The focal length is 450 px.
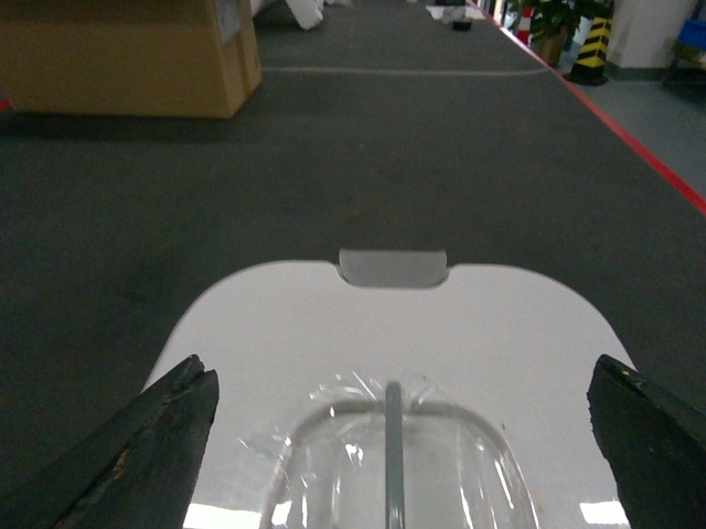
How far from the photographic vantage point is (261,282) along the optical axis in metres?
0.253

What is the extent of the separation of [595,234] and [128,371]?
0.583 meters

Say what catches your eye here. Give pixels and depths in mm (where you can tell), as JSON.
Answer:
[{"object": "brown cardboard carton", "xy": [121, 54]}, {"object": "grey lid handle", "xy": [392, 441], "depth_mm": 181}]

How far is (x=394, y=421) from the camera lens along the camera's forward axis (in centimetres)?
18.8

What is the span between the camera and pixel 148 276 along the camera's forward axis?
20.60 inches

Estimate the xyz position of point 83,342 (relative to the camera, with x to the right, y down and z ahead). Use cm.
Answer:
(-27.7, 6.7, 44.0)

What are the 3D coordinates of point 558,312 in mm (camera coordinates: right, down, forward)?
(105, 20, 238)

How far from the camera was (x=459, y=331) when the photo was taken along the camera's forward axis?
0.743 ft

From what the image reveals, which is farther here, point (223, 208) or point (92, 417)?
point (223, 208)

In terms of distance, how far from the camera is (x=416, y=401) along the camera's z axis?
195 millimetres

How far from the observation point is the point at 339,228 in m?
0.608

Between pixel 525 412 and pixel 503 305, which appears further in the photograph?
pixel 503 305

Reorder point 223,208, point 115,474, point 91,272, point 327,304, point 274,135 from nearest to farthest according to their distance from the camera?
point 115,474, point 327,304, point 91,272, point 223,208, point 274,135

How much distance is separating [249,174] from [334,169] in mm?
140

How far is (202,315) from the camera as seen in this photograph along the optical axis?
23.7 cm

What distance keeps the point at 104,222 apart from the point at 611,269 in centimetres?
67.0

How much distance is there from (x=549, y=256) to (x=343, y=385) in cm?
44.2

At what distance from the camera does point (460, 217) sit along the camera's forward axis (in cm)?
63.3
